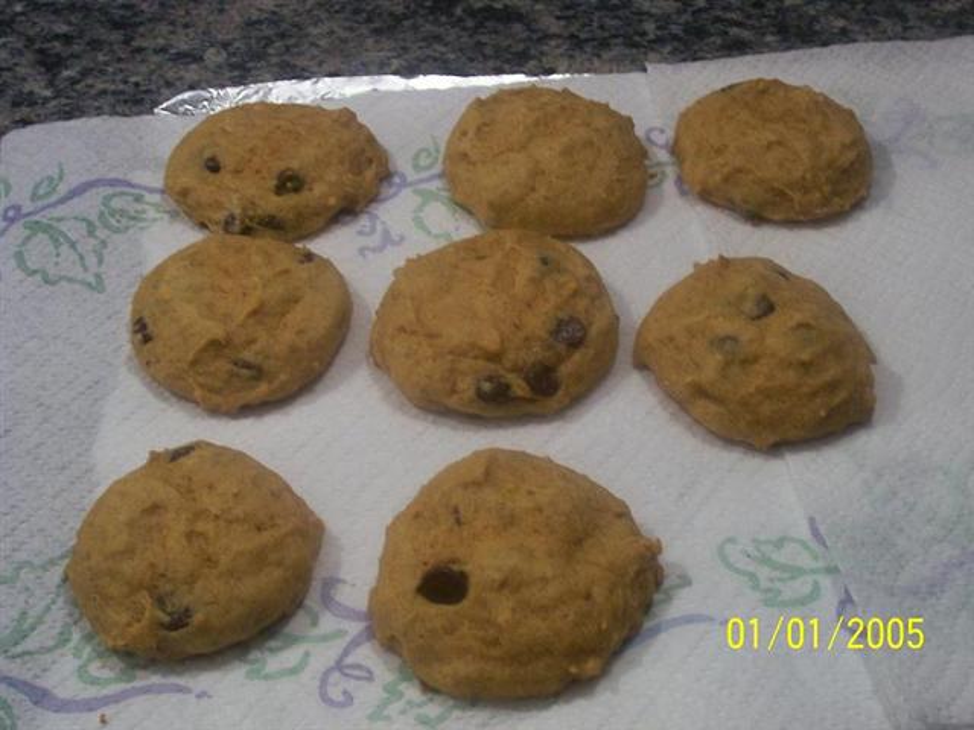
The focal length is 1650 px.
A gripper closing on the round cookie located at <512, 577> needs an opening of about 7.2 centimetres.
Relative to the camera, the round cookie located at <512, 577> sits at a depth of 39.5 centimetres.
